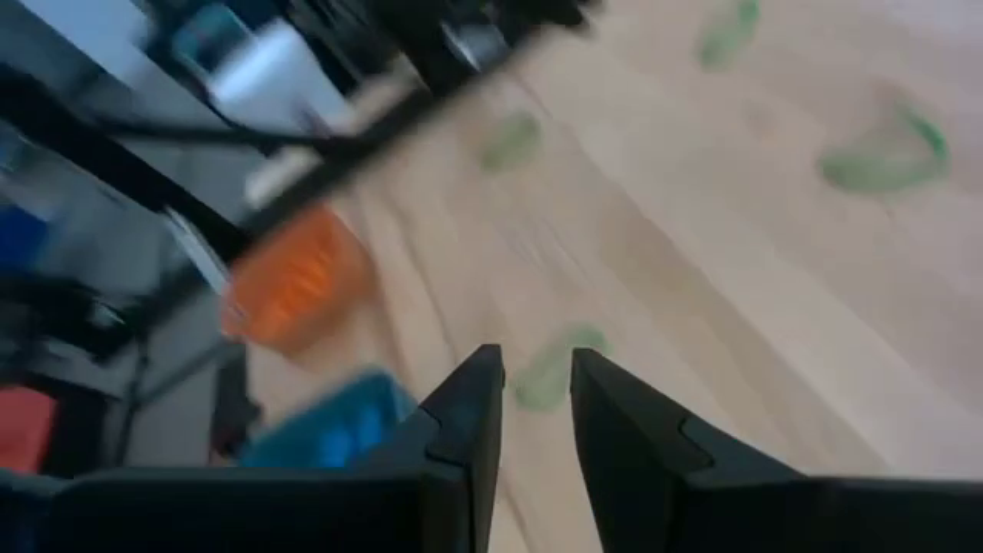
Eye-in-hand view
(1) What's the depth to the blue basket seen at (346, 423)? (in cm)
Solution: 37.9
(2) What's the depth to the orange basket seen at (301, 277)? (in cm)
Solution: 52.1
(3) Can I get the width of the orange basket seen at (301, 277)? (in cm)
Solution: 15.5
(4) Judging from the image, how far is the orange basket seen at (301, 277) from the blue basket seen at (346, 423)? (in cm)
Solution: 20.1
